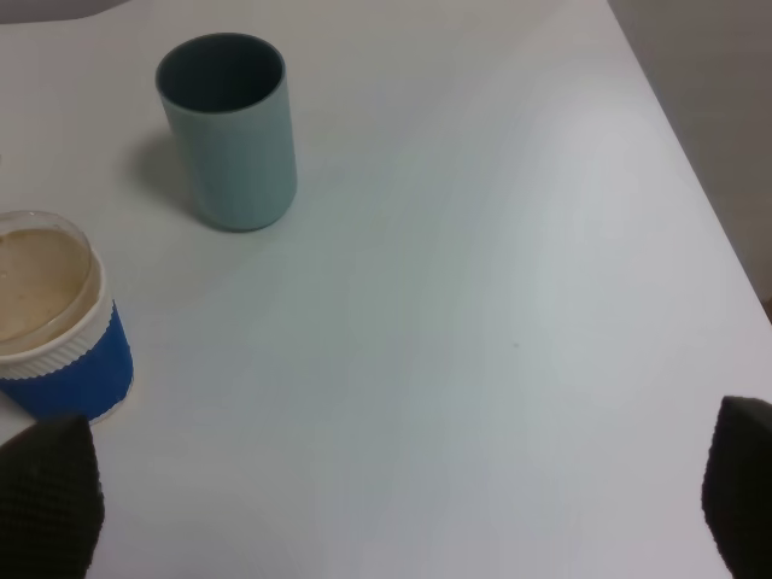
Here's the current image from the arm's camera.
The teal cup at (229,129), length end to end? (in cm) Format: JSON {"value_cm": 11.3}
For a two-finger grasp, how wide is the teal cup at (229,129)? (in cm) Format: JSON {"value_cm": 6.4}
